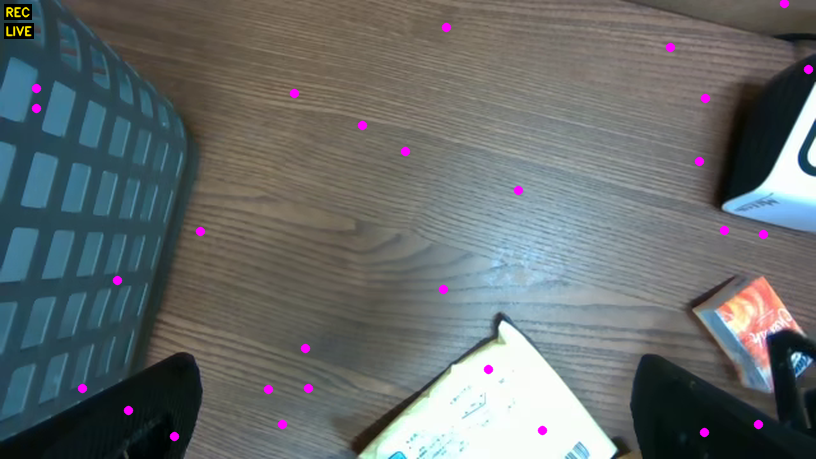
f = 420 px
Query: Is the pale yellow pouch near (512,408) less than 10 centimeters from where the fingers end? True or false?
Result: False
